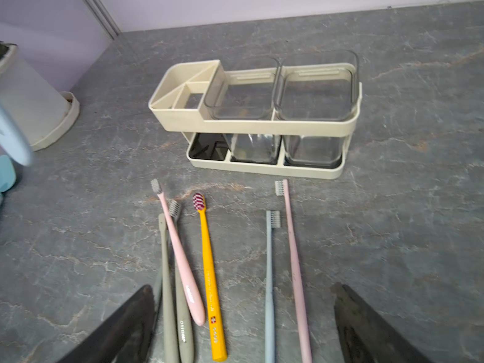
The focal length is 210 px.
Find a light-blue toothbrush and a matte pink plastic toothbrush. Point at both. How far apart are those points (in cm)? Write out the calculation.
Light-blue toothbrush: at (273, 215), depth ~ 26.2 cm
Matte pink plastic toothbrush: at (191, 289), depth ~ 24.2 cm
Difference in the image plane ~ 12.5 cm
Depth difference = 26.2 - 24.2 = 2.0 cm
Straight-line distance = sqrt(difference in the image plane**2 + depth difference**2) = sqrt(12.5**2 + 2.0**2) = 12.7 cm
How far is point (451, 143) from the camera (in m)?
0.257
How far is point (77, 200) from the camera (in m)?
0.368
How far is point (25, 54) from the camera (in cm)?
52.9
